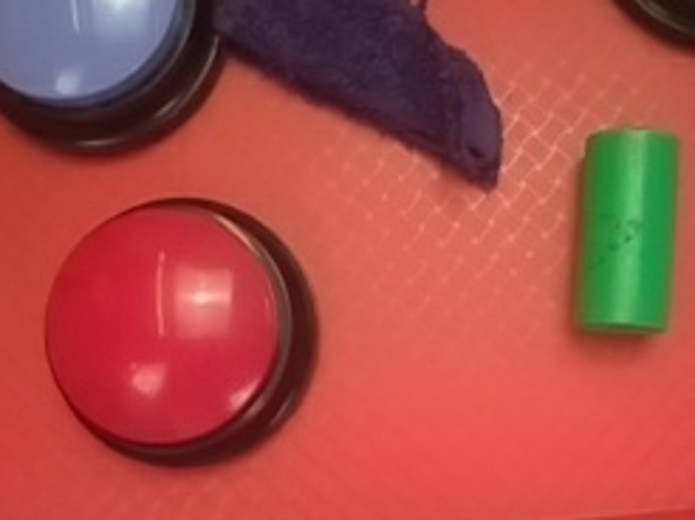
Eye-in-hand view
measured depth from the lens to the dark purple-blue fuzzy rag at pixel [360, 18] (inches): 12
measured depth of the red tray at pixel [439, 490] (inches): 12
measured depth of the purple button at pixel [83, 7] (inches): 11
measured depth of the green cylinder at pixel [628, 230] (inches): 11
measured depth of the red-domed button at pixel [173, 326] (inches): 11
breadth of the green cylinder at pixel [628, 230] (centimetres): 3
